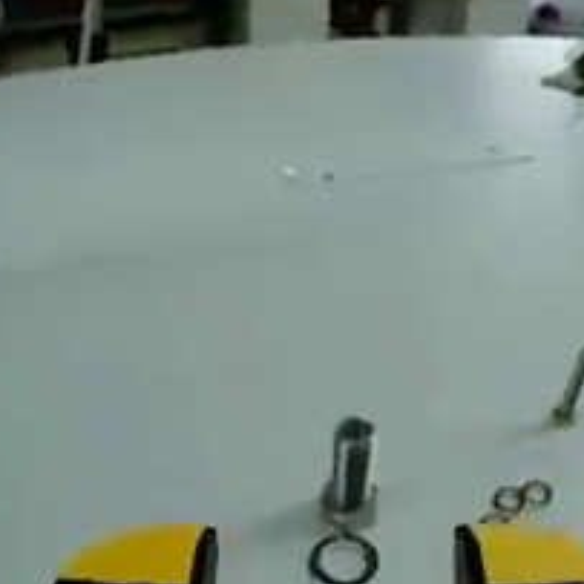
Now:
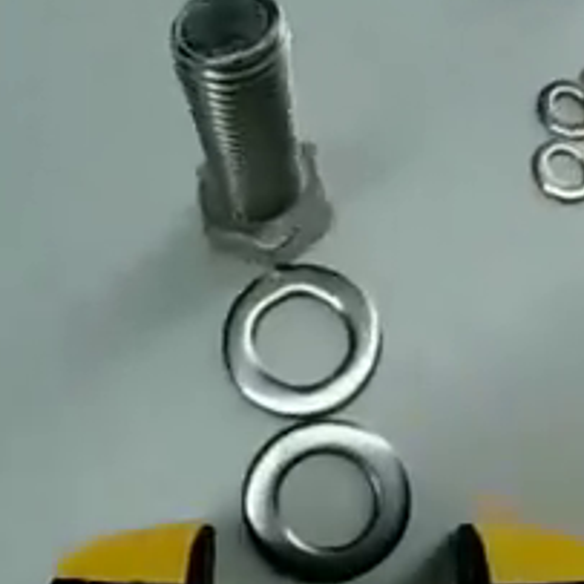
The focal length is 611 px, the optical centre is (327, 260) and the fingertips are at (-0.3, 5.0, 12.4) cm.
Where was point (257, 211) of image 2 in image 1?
[346, 505]
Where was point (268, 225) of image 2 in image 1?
[348, 513]
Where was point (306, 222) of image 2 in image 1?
[363, 517]
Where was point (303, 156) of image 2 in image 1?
[371, 489]
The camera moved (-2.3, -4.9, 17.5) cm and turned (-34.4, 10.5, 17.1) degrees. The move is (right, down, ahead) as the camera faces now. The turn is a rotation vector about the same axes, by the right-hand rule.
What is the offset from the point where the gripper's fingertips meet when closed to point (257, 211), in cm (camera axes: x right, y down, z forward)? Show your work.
Same point in image 1: (346, 505)
Lens distortion: too large to triangulate
Depth by eye ~ 13.4 cm
Right of the camera = (x - centre x) * depth / focal length = (257 - 327) * 13.4 / 611 = -1.5 cm
Down from the camera = (y - centre y) * depth / focal length = (211 - 260) * 13.4 / 611 = -1.1 cm
Offset = (right, down, depth) - fingertips = (-1.5, -1.1, 13.4) - (-0.3, 5.0, 12.4) = (-1.2, -6.1, 1.0) cm
Between the fingers? no
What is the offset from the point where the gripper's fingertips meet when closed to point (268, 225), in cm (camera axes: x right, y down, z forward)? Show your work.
Same point in image 1: (348, 513)
Lens distortion: too large to triangulate
Depth by eye ~ 13.8 cm
Right of the camera = (x - centre x) * depth / focal length = (268 - 327) * 13.8 / 611 = -1.3 cm
Down from the camera = (y - centre y) * depth / focal length = (225 - 260) * 13.8 / 611 = -0.8 cm
Offset = (right, down, depth) - fingertips = (-1.3, -0.8, 13.8) - (-0.3, 5.0, 12.4) = (-1.0, -5.8, 1.4) cm
Between the fingers? no
